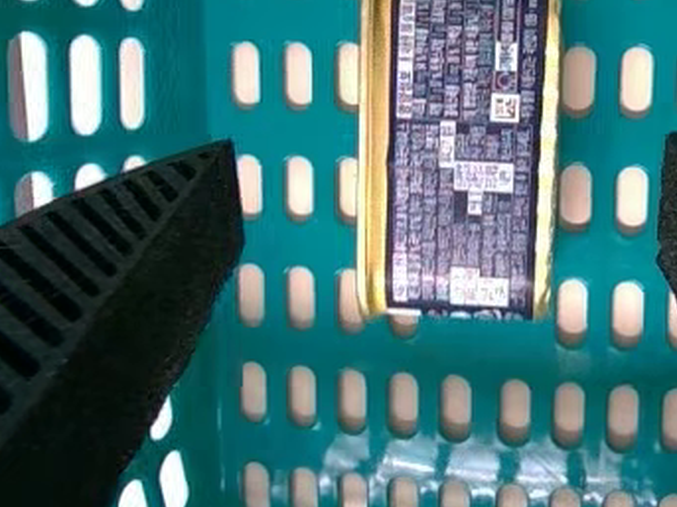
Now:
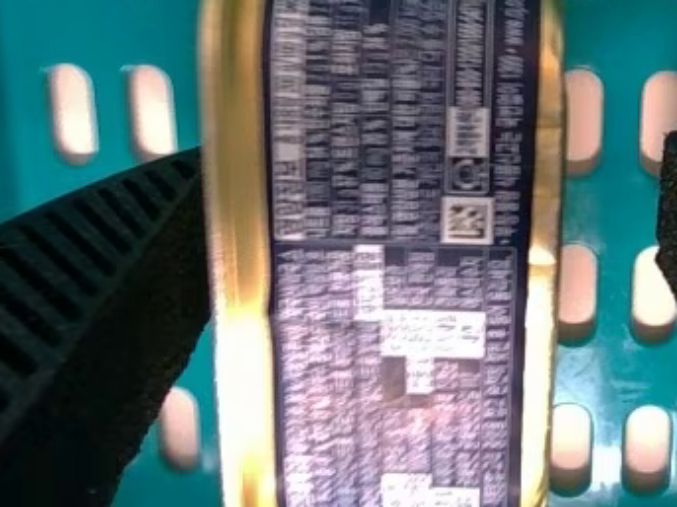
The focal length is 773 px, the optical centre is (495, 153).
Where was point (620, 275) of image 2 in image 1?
[607, 188]
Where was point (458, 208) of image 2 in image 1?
[500, 100]
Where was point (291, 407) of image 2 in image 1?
[398, 221]
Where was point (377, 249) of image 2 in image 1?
[453, 124]
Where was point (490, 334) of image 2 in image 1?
[517, 177]
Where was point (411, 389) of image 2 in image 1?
[470, 211]
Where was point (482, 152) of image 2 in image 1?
[514, 68]
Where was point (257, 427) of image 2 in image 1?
[378, 233]
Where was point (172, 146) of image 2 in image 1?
[310, 96]
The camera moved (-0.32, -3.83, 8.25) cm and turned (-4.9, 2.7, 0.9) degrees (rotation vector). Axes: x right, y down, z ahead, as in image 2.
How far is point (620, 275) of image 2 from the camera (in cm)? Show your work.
Same point in image 1: (607, 188)
Lens distortion: small
Without the rotation = (607, 188) rotated by (4.9, -2.7, -0.9) degrees = (570, 120)
Parallax in y = 120 − 275 = -155 px
Pixels from centre = 120 − 153 = -33 px
Depth = (focal length × move down − pixels from centre × move ahead) ÷ parallax = (773 × (-3.83) − (-33) × 8.25) ÷ (-155) = (-2960.59 − (-272.25)) ÷ (-155) = -2688.34 ÷ (-155) = 17.3 cm
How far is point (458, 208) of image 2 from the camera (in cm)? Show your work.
Same point in image 1: (500, 100)
Lens distortion: small
Without the rotation = (500, 100) rotated by (4.9, -2.7, -0.9) degrees = (462, 33)
Parallax in y = 33 − 208 = -175 px
Pixels from centre = 33 − 153 = -120 px
Depth = (focal length × move down − pixels from centre × move ahead) ÷ parallax = (773 × (-3.83) − (-120) × 8.25) ÷ (-175) = (-2960.59 − (-990)) ÷ (-175) = -1970.59 ÷ (-175) = 11.3 cm
